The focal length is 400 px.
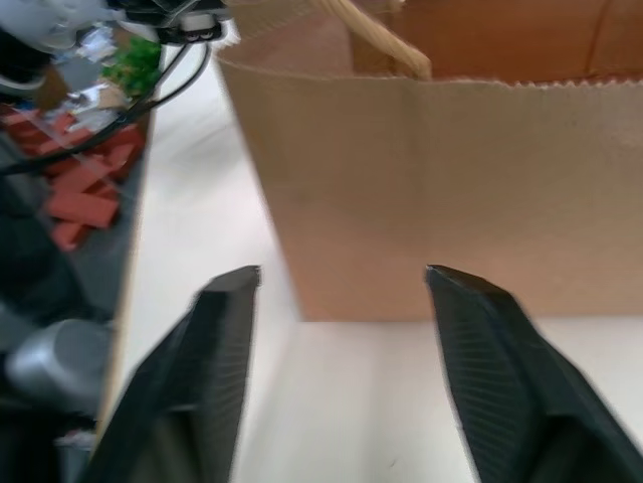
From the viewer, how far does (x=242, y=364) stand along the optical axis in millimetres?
80

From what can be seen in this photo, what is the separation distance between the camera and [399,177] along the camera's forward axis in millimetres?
112

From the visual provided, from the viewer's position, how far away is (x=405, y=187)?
0.114m

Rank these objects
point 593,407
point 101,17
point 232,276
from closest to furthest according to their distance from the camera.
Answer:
point 593,407 < point 232,276 < point 101,17

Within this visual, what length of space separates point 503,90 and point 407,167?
30 millimetres

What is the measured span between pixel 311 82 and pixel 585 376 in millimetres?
83

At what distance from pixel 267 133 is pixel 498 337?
76 mm

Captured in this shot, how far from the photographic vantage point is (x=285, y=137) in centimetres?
10.9

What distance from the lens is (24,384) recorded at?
0.347 m

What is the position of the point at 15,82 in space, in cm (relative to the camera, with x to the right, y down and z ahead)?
(-23.3, -12.4, 30.4)

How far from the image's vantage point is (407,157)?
0.107 meters

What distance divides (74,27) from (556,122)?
318 mm

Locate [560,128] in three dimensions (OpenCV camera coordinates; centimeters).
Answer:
(6.0, -2.8, 9.6)

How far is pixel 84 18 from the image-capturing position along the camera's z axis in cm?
27.0

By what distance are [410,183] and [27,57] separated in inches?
12.80

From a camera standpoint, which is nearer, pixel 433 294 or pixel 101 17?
pixel 433 294

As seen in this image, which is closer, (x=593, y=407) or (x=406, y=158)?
(x=593, y=407)

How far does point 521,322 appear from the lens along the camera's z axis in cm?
6.9

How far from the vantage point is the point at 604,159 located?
102mm

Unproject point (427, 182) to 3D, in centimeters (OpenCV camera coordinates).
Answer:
(3.1, -1.7, 11.2)

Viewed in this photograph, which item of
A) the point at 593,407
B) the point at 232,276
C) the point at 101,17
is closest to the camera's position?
the point at 593,407

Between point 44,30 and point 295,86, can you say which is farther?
point 44,30

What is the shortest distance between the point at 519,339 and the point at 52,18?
343 millimetres
